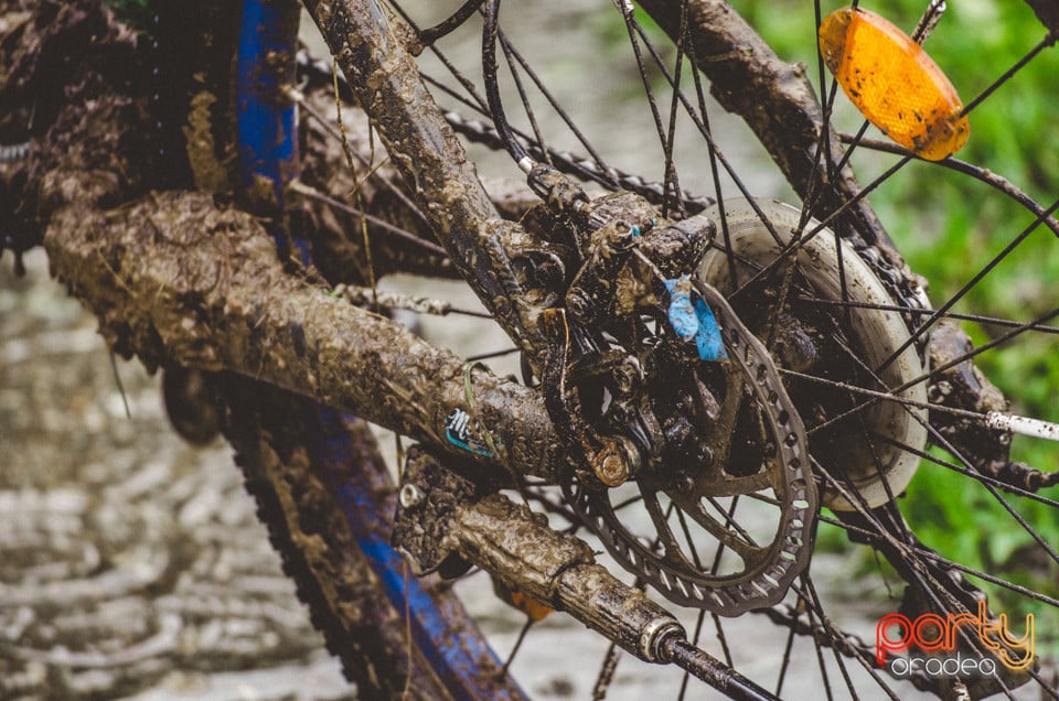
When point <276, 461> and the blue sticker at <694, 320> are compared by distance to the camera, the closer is the blue sticker at <694, 320>.
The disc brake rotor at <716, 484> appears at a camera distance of 81.1 centimetres.
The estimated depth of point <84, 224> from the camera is 103.9 centimetres.
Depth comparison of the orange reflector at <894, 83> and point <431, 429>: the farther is point <431, 429>.
